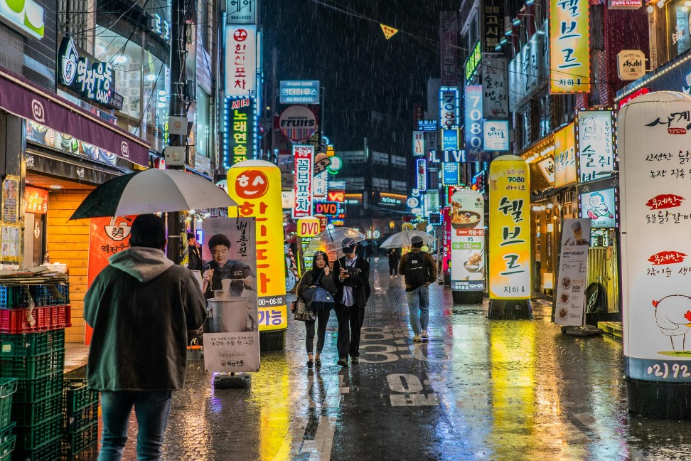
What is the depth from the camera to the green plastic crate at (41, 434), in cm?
613.7
